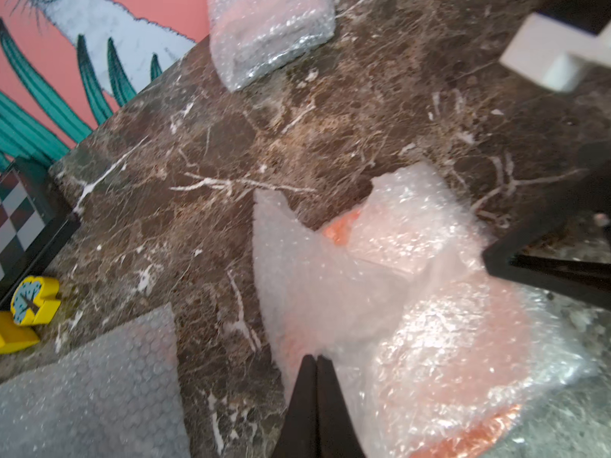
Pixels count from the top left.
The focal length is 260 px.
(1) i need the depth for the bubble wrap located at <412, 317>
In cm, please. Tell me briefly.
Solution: Depth: 13.8 centimetres.
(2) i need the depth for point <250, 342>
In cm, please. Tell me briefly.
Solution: Depth: 21.9 centimetres.
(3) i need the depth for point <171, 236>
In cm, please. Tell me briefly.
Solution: Depth: 27.8 centimetres.
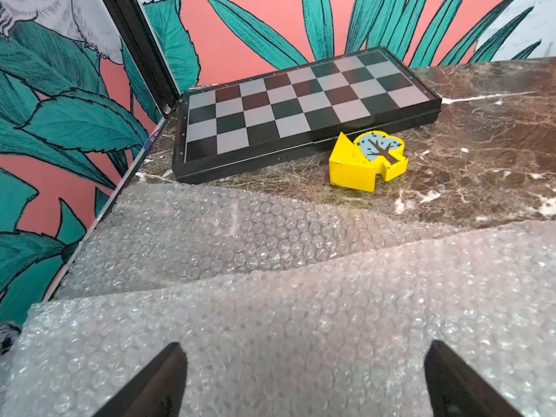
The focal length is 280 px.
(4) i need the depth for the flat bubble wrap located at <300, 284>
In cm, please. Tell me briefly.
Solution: Depth: 19.8 centimetres.
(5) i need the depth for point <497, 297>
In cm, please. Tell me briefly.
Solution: Depth: 17.3 centimetres.
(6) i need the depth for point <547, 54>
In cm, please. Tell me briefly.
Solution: Depth: 36.2 centimetres.
